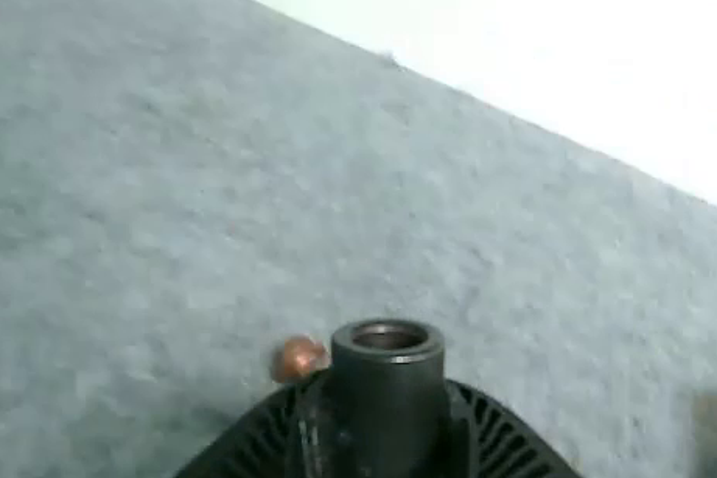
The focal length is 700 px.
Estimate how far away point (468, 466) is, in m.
0.102
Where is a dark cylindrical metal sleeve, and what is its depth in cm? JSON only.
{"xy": [386, 391], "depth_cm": 11.1}
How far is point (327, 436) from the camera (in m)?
0.114
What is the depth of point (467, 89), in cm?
47.2
